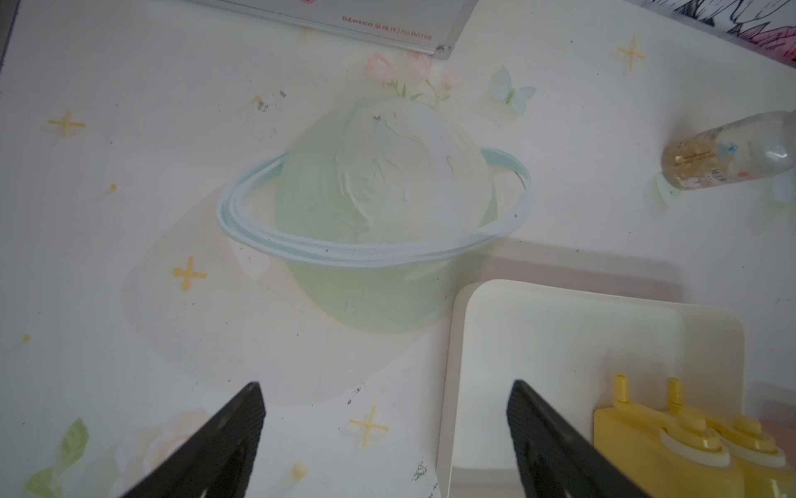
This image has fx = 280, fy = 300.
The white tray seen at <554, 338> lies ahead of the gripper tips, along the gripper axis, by 133 millimetres.
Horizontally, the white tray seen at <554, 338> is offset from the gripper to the right.
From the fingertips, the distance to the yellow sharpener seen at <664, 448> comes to 254 millimetres.
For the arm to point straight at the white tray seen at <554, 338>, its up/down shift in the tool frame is 107 millimetres down.
